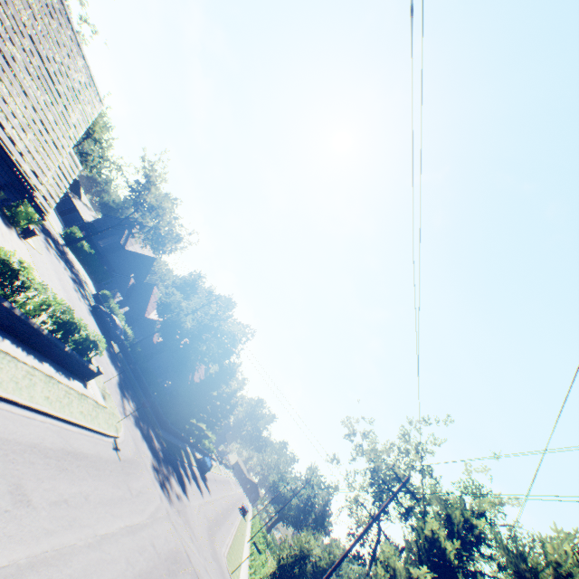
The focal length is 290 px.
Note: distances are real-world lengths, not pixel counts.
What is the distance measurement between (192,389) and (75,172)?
26.3 m

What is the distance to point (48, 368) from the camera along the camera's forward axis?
492 inches

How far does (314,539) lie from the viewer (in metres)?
67.1

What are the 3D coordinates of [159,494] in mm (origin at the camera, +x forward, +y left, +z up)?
(17188, 7708, -12166)

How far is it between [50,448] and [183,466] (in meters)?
23.7

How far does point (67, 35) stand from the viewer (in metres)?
11.9

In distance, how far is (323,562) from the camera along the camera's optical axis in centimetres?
6481

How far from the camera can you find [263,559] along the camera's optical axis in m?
31.5

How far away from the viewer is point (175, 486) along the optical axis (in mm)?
21891

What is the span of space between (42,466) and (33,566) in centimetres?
295

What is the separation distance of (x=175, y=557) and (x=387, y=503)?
11074 mm

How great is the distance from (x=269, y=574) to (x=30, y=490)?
895 inches

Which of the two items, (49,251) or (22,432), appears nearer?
(22,432)

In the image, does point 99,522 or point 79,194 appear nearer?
point 99,522

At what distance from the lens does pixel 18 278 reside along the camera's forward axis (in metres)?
10.8

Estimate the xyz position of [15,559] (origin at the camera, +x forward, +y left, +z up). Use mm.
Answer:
(6047, 5716, -5641)

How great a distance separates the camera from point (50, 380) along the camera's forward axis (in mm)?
11984

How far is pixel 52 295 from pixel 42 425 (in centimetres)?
509

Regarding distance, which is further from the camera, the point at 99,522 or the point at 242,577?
the point at 242,577

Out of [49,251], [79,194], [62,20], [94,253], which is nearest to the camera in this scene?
[62,20]

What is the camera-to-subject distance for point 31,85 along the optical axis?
34.0 feet

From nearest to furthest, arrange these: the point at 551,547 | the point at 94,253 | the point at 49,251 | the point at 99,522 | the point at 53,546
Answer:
the point at 53,546, the point at 551,547, the point at 99,522, the point at 49,251, the point at 94,253

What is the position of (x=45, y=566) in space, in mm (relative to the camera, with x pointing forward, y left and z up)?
(6648, 5599, -6368)
